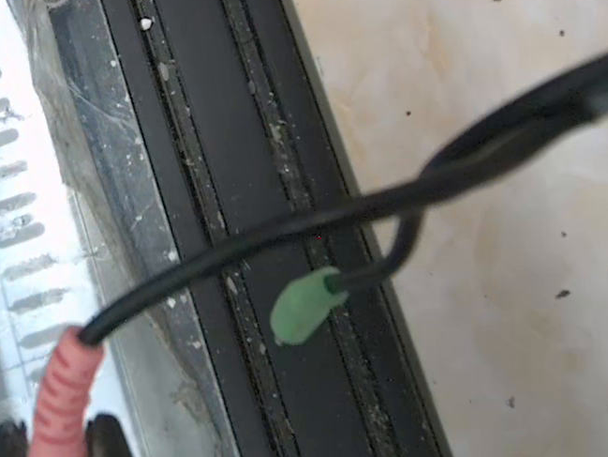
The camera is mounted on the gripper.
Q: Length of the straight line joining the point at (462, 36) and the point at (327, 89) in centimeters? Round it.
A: 5 cm
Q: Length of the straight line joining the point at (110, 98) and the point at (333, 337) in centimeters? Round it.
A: 10 cm
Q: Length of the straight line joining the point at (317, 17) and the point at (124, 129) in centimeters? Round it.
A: 8 cm
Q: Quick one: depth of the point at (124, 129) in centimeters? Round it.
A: 21 cm
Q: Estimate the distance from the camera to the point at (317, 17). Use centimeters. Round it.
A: 23 cm
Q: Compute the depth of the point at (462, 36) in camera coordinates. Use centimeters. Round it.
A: 24 cm
